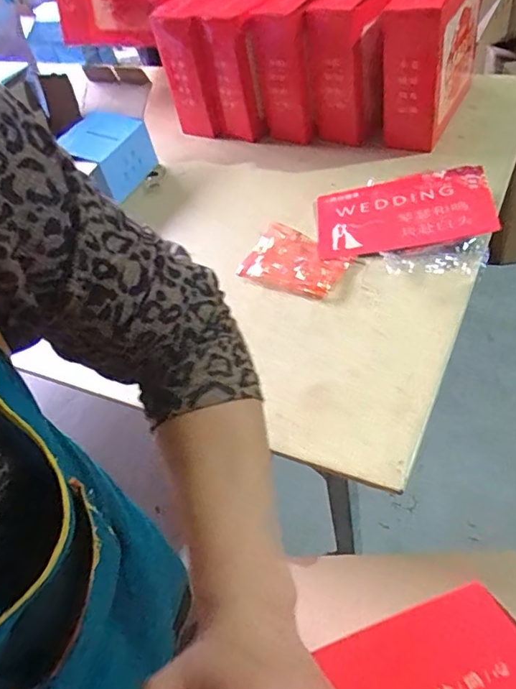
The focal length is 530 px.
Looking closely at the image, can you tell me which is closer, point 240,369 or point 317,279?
point 240,369

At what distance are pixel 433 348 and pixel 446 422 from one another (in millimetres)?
778

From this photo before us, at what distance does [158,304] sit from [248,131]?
1066mm

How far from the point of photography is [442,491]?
1358mm

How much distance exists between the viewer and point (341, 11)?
3.598 feet

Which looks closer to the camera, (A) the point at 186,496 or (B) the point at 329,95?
(A) the point at 186,496

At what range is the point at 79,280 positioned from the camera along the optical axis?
11.63 inches

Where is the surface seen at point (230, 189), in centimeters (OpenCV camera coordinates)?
(-6.2, -35.3, 123.6)

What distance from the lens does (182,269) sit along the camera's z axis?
1.162 ft

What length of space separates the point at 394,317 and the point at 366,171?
1.453 ft

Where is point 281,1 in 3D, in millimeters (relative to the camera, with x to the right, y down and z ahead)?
(53, -724, 1157)

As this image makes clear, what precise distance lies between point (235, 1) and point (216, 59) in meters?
0.134

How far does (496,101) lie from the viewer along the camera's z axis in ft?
4.116

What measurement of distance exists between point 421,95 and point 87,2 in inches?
41.30

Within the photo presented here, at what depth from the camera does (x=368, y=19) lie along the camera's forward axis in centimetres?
107.8

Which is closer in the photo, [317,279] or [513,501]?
[317,279]

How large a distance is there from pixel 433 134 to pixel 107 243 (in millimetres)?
1051

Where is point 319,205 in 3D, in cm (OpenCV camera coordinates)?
(12.9, -28.7, 111.2)

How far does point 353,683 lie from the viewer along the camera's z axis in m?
0.303

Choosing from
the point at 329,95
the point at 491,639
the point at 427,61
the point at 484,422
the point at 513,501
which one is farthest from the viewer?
the point at 484,422

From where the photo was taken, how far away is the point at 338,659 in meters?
0.314

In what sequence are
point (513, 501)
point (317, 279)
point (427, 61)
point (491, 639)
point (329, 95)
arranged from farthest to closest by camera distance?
point (513, 501) → point (329, 95) → point (427, 61) → point (317, 279) → point (491, 639)

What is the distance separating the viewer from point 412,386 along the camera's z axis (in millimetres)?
766
